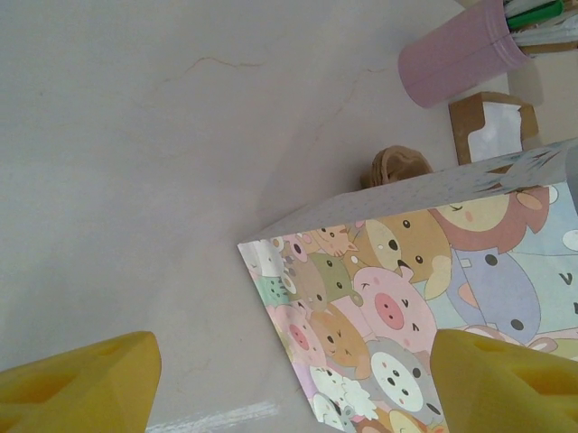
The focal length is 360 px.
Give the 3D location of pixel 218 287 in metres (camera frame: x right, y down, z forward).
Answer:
(-0.068, 0.068, 0.340)

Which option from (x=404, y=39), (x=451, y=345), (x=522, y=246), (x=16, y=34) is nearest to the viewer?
(x=451, y=345)

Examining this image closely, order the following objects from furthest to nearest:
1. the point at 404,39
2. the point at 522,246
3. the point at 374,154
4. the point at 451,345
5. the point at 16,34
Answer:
the point at 404,39 > the point at 374,154 > the point at 16,34 > the point at 522,246 > the point at 451,345

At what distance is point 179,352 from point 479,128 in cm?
55.5

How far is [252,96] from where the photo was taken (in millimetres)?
392

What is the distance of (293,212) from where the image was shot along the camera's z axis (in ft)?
1.312

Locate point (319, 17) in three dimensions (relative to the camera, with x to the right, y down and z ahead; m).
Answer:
(0.040, -0.264, 0.469)

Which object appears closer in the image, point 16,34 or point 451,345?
point 451,345

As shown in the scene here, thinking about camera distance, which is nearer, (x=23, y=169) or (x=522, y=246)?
(x=522, y=246)

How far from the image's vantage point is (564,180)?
141mm

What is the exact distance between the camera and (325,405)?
34.3 centimetres

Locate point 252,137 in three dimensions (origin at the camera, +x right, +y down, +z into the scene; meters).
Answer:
(-0.040, -0.085, 0.385)

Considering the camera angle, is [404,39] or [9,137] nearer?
[9,137]

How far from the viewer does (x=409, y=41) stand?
581mm

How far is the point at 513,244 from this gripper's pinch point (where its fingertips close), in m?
0.122

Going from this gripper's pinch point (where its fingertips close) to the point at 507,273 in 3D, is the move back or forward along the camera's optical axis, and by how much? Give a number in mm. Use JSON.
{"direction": "forward", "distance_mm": 73}

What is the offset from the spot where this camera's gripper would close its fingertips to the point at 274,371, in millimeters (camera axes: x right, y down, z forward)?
(-17, 124, 268)

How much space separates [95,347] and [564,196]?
17.0cm

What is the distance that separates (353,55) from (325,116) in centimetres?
11.9

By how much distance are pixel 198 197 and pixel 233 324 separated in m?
0.128

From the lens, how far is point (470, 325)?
0.192 meters

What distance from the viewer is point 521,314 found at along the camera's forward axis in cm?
17.0

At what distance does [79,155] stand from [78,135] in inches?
0.66

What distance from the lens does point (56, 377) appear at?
7.1 cm

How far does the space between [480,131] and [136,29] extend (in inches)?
22.23

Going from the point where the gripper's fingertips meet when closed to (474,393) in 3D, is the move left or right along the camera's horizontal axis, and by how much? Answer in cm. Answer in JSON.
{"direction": "right", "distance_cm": 3.7}

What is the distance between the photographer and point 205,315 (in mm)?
330
